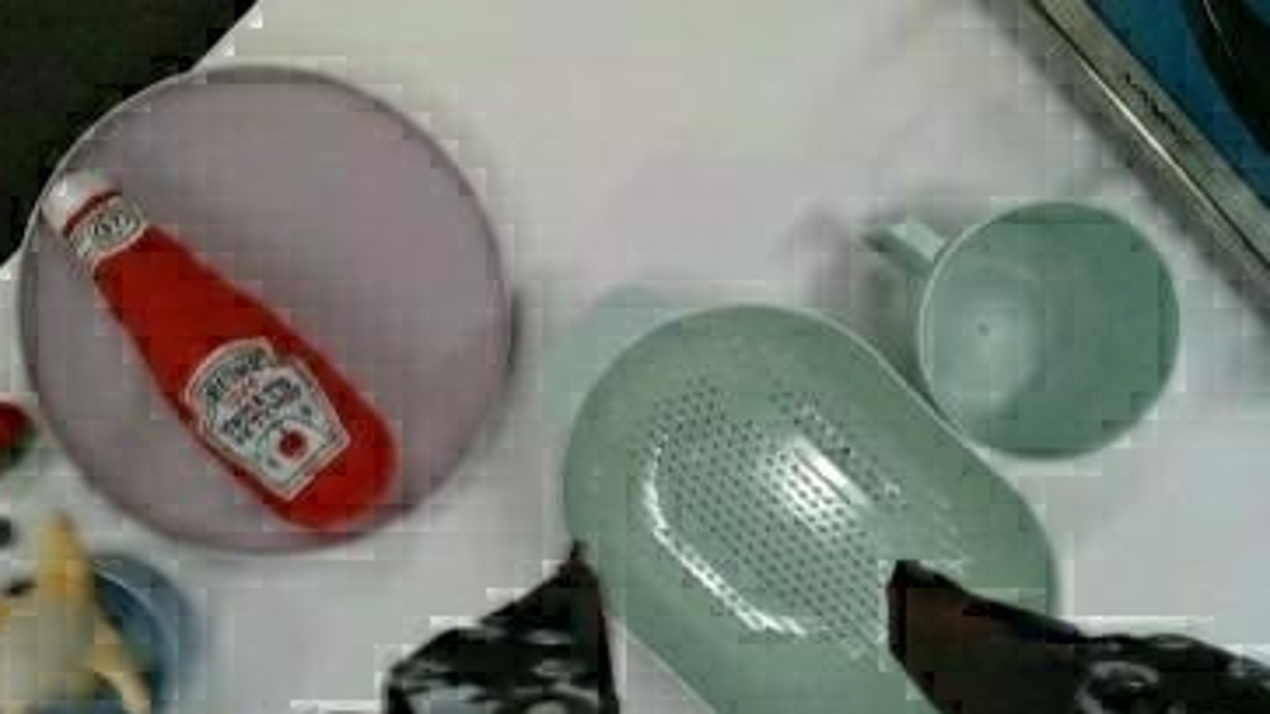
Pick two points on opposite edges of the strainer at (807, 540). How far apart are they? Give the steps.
Physical span ≈ 18.2 cm
Edge pixels: (674, 674), (934, 414)
Span in pixels = √((934 − 674)² + (674 − 414)²) = 368 px
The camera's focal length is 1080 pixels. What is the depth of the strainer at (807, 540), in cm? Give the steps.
Depth = focal length × physical span ÷ span in pixels = 1080 × 18.2 ÷ 368 = 53.4 cm
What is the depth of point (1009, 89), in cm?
59.0
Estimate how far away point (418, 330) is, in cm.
57.7
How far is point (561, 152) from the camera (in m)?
0.584
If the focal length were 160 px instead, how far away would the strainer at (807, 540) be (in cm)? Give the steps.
Depth = focal length × physical span ÷ span in pixels = 160 × 18.2 ÷ 368 = 7.9 cm
